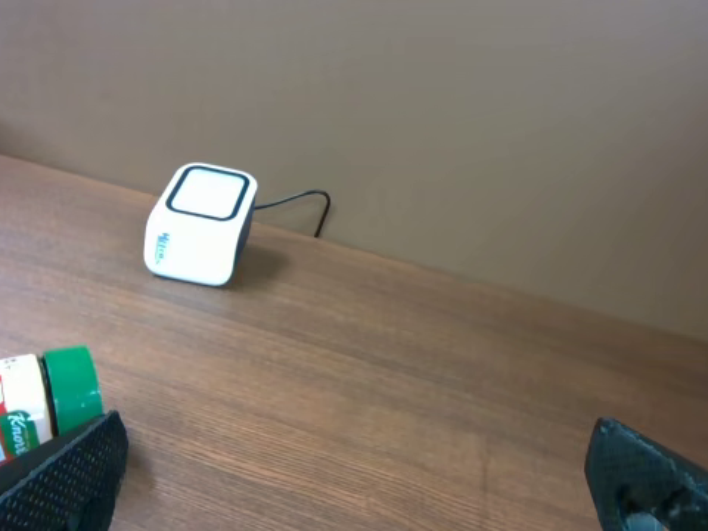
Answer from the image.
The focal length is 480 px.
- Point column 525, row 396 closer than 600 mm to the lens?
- yes
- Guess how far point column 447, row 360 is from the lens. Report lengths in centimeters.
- Around 44.6 cm.
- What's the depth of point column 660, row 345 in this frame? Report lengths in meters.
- It's about 0.558 m away.
